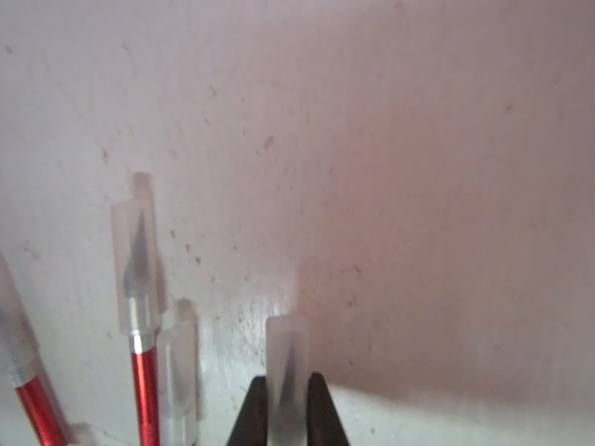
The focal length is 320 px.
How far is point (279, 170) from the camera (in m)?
0.09
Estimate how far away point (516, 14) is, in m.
0.07
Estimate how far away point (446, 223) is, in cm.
8.5
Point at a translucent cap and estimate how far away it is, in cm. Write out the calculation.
Position in the image: (178, 426)
Edges: (158, 393), (195, 392)
Apparent size = √((195 − 158)² + (393 − 392)²) = 37 px
Real size ≈ 1.3 cm
Distance = focal length × real size ÷ apparent size = 320 × 1.3 ÷ 37 = 11.2 cm
